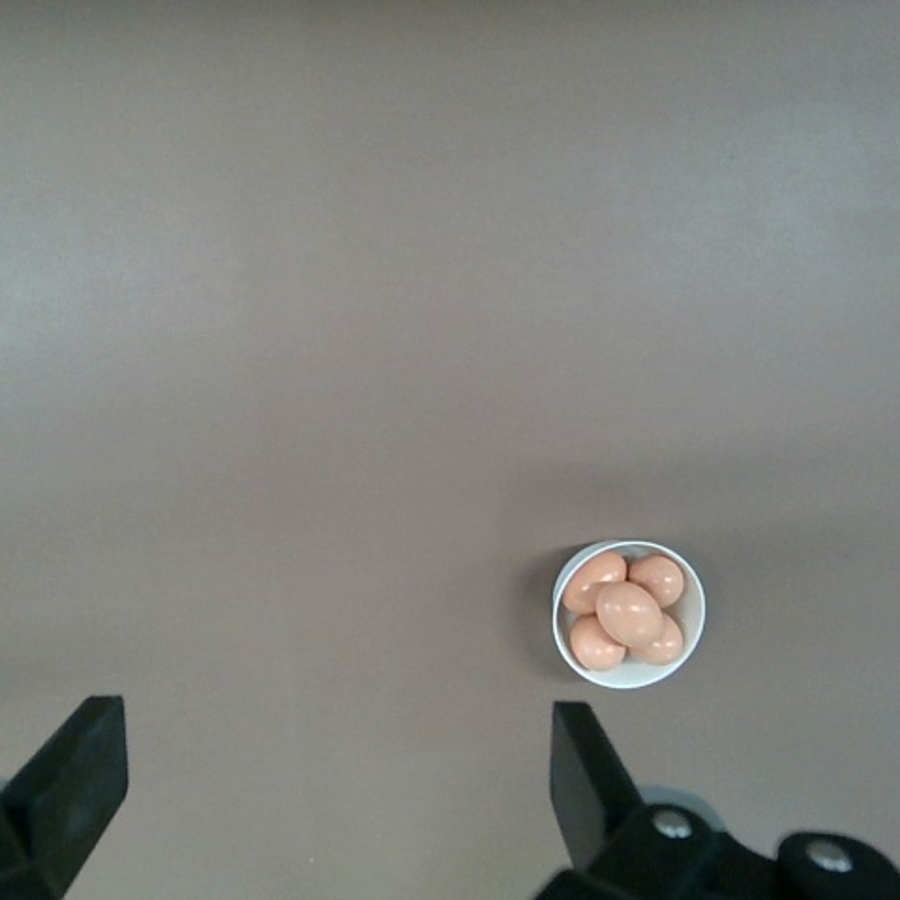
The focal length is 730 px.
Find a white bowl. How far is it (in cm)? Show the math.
Location: (636, 674)
Endpoints: (554, 615), (704, 615)
Size in the image = 704 − 554 = 150 px
Physical size ≈ 11.5 cm
Distance from the camera = focal length × physical size / size in the image = 730 × 11.5 / 150 = 56.0 cm
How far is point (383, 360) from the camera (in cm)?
56.4
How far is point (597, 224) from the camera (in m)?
0.55
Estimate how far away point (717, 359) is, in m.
0.57
